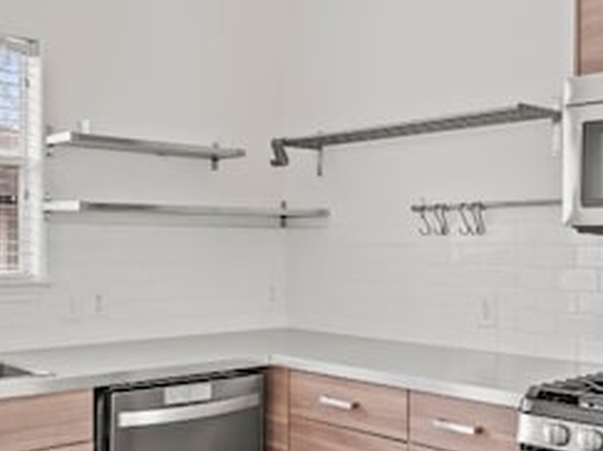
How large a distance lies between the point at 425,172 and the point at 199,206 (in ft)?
3.05

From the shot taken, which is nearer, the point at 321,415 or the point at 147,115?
the point at 321,415

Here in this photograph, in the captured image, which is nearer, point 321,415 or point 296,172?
point 321,415

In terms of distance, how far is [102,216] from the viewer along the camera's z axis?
3.52 m

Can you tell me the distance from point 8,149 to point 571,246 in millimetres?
2061

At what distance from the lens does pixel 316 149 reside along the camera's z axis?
4031 millimetres

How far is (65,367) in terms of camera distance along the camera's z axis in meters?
2.81

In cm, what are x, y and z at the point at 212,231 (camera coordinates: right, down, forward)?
(-40, 3, 391)

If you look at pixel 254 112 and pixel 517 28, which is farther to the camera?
pixel 254 112

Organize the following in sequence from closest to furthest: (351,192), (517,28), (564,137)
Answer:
1. (564,137)
2. (517,28)
3. (351,192)

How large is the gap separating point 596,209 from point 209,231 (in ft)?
6.13

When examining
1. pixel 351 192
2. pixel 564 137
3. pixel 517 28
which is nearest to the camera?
pixel 564 137

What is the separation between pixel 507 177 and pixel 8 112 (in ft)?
6.12

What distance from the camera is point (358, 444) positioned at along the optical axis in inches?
113

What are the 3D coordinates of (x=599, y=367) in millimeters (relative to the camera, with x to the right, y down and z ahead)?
(970, 466, 2891)

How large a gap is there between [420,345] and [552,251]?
672mm

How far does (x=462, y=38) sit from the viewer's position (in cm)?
343

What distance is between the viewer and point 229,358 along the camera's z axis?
308cm

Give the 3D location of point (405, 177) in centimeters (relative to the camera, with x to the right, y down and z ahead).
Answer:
(43, -20, 364)

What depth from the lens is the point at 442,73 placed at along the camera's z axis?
3502 millimetres

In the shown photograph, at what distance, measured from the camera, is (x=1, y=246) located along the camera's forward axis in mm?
3252

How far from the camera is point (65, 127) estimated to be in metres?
3.43

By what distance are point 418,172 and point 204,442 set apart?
4.53ft
